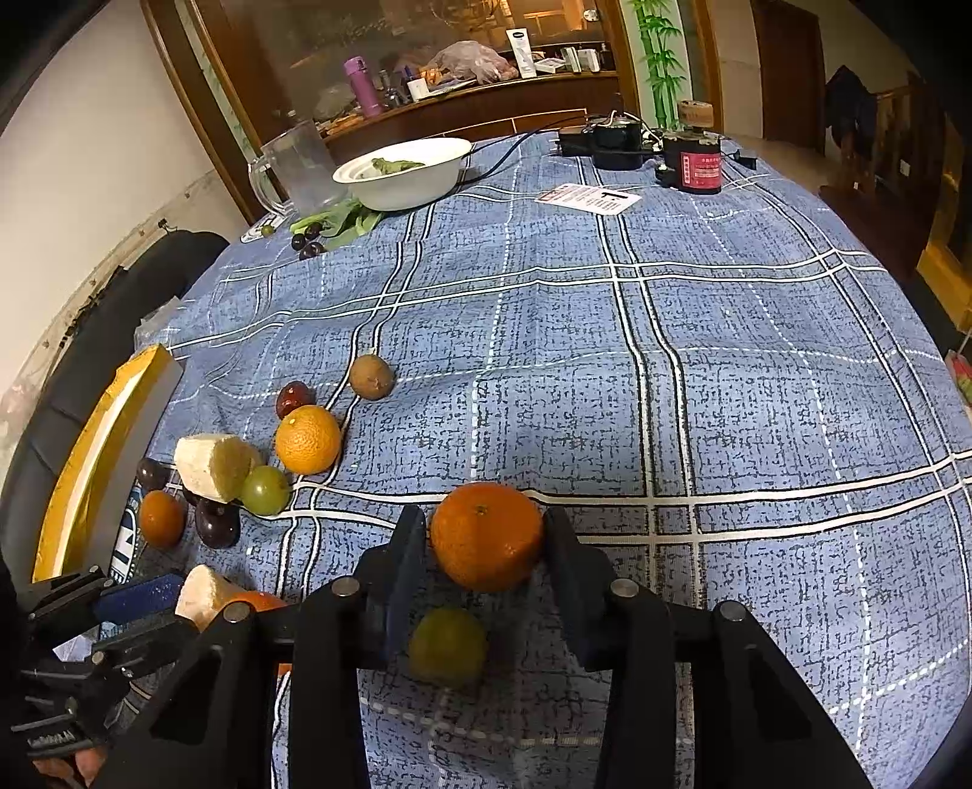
Input: Do you think the white bowl near <407, 173> or the orange near <486, 535> is closer to the camera?
Output: Closer: the orange
Input: Would the orange near <486, 535> go between two walls 71 millimeters apart?
Output: yes
Input: Please report the distance between the lens and the desk near <729, 377>. Report lengths in mm.
Output: Somewhere near 137 millimeters.
